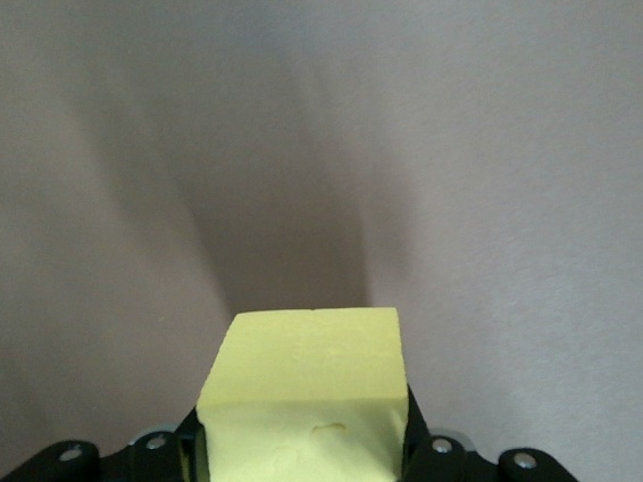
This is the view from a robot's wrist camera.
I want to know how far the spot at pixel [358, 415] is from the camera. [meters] That's 0.114 m.
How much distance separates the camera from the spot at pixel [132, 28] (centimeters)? Its depth is about 20.8 cm.
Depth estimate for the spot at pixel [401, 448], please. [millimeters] Around 116 mm.
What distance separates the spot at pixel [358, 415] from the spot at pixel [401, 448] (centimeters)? Around 1.6 cm, point to point.
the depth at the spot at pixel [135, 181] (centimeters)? About 22.4 cm from the camera.
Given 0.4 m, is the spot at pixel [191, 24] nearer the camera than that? Yes
